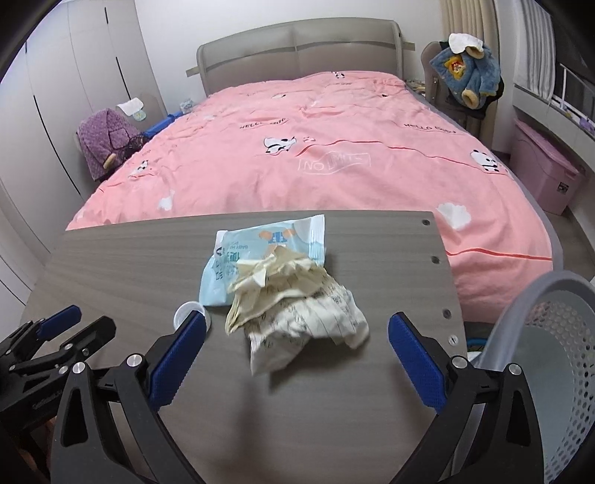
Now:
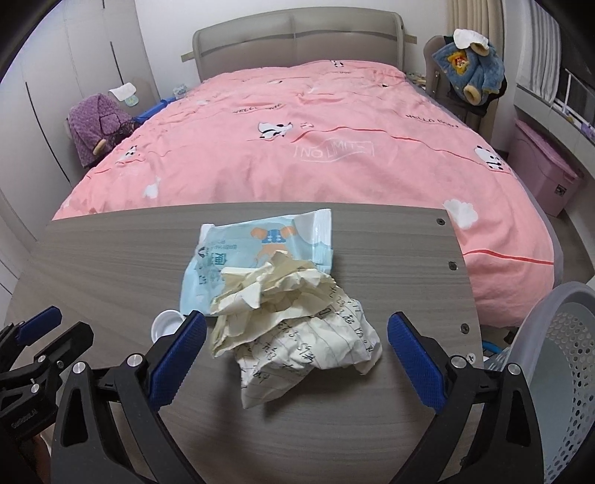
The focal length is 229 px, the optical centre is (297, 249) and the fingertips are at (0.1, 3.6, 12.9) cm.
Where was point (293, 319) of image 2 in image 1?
[292, 298]
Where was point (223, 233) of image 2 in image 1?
[236, 236]
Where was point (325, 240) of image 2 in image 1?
[319, 240]
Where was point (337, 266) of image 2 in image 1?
[332, 262]
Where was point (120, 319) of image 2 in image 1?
[143, 314]
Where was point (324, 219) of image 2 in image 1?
[319, 223]
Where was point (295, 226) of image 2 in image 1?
[294, 228]
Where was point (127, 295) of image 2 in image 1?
[149, 293]
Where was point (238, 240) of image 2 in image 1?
[249, 241]
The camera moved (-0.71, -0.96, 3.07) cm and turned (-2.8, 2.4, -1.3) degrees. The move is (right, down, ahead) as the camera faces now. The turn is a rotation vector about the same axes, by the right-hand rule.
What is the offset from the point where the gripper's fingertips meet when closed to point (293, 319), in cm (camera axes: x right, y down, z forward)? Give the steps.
Same point in image 1: (292, 298)
Lens distortion: small
With the camera's turn undone = (292, 298) rotated by (2.8, -2.4, 1.3) degrees = (282, 286)
Parallax in y = 286 - 319 = -33 px
Pixels from centre = 286 - 249 = 37 px
Depth = (focal length * move down - pixels from centre * move ahead) / parallax = (229 * (-0.96) - 37 * 3.07) / (-33) = (-219.84 - 113.59) / (-33) = -333.43 / (-33) = 10.1 cm
Right of the camera = (x - centre x) * depth / focal length = (293 - 297) * 10.1 / 229 = -0.2 cm
Down from the camera = (y - centre y) * depth / focal length = (319 - 249) * 10.1 / 229 = 3.1 cm
Offset = (right, down, depth) - fingertips = (-0.2, 3.1, 10.1) - (0.1, 3.6, 12.9) = (-0.3, -0.5, -2.8) cm
Would the fingertips close on that exact spot? maybe
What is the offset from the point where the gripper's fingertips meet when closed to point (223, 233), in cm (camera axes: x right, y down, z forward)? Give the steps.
Same point in image 1: (236, 236)
Lens distortion: small
With the camera's turn undone = (236, 236) rotated by (2.8, -2.4, 1.3) degrees = (226, 223)
Parallax in y = 223 - 233 = -10 px
Pixels from centre = 223 - 249 = -26 px
Depth = (focal length * move down - pixels from centre * move ahead) / parallax = (229 * (-0.96) - (-26) * 3.07) / (-10) = (-219.84 - (-79.82)) / (-10) = -140.02 / (-10) = 14.0 cm
Right of the camera ≈ -4.7 cm
Down from the camera ≈ -1.0 cm
Offset = (right, down, depth) - fingertips = (-4.7, -1.0, 14.0) - (0.1, 3.6, 12.9) = (-4.8, -4.6, 1.1) cm
Would the fingertips close on that exact spot? no
